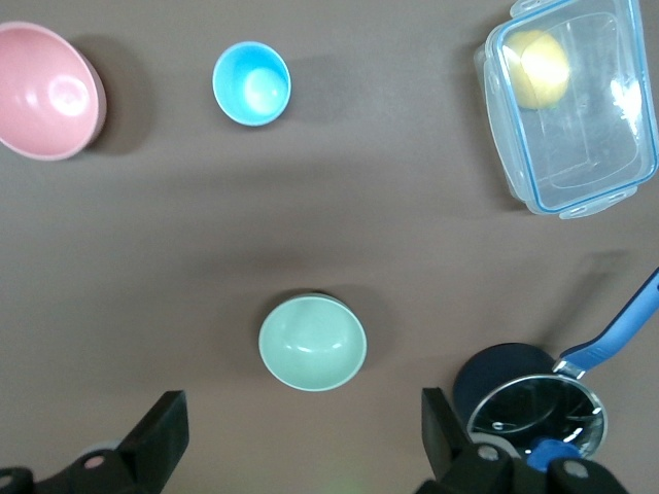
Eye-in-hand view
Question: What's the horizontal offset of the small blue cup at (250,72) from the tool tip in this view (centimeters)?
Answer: Left 7.9 cm.

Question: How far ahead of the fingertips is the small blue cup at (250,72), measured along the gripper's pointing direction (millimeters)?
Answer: 317 mm.

